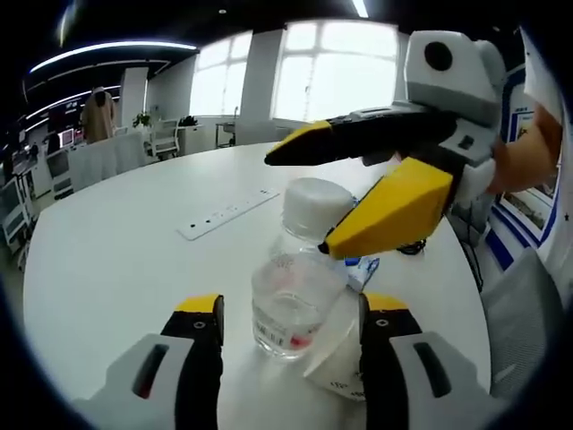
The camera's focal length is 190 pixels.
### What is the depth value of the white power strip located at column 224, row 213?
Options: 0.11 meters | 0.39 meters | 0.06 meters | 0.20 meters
0.39 meters

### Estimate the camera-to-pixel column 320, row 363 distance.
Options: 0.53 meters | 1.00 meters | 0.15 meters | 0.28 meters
0.15 meters

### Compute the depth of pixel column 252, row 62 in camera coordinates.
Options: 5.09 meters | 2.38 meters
2.38 meters

